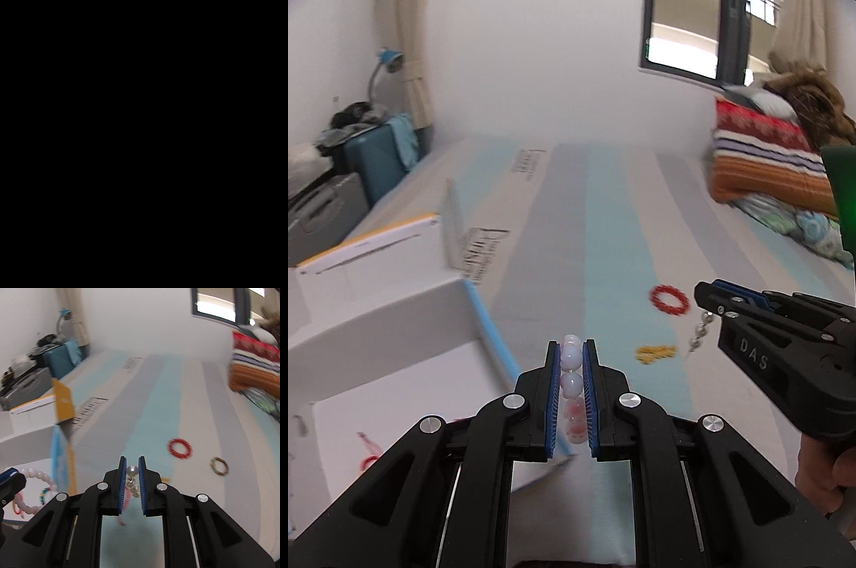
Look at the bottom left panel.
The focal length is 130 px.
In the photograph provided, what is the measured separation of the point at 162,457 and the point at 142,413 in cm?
21.0

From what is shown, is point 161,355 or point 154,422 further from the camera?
point 161,355

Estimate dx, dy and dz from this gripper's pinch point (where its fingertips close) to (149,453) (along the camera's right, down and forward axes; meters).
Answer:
(0.031, 0.035, 0.246)

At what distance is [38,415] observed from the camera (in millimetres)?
451

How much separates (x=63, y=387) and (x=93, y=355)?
0.906 meters

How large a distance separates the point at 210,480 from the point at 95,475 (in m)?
0.306

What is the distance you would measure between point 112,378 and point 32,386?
58.4 centimetres

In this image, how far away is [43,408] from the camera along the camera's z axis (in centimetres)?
45.5

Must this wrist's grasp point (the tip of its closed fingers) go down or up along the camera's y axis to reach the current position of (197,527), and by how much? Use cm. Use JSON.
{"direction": "down", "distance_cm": 1.9}

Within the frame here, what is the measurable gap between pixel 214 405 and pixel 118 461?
0.511 m

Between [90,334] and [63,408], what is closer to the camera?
[63,408]

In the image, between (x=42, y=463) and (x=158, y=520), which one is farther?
(x=42, y=463)

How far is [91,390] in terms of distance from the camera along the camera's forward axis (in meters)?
0.671

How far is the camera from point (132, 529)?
22.6 cm

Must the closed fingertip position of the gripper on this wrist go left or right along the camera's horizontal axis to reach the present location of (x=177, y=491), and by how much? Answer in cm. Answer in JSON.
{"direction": "right", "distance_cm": 3.0}

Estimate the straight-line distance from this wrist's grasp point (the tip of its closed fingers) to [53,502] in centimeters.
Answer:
8.6

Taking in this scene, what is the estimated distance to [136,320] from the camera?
859mm

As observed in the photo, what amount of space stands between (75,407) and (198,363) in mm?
930

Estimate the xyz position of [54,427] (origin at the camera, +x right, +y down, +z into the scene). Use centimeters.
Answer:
(-21.6, -0.2, 28.6)

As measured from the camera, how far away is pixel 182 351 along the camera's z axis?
0.952 metres

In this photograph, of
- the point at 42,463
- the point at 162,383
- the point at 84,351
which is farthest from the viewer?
the point at 84,351

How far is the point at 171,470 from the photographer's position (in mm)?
333

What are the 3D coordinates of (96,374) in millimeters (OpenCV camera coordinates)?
(-289, -366, 816)

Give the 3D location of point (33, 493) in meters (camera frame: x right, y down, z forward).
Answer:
(-0.305, 0.192, 0.254)

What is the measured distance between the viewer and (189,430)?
1.450 ft

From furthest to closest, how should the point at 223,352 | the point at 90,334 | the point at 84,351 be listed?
the point at 84,351
the point at 90,334
the point at 223,352

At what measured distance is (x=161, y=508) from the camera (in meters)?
0.068
